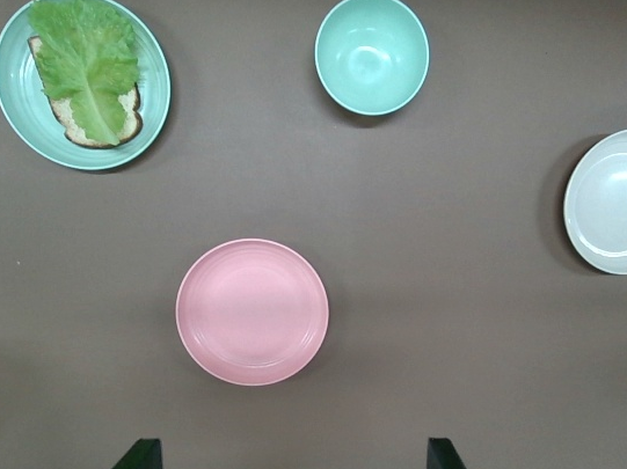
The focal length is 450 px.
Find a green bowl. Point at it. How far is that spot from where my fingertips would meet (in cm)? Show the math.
Where the fingertips would meet: at (296, 448), depth ≈ 16.4 cm
Green bowl: at (372, 52), depth ≈ 55.4 cm
Forward = object depth - fingertip depth = 55.4 - 16.4 = 39.0 cm
Right of the fingertips ≈ 7.0 cm
Down from the fingertips ≈ -34.2 cm
Total distance = √(forward² + right² + down²) = √(39.0² + 7.0² + (-34.2)²) = 52.3 cm
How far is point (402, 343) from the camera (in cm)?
63.3
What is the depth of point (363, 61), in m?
0.56
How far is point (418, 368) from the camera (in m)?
0.64
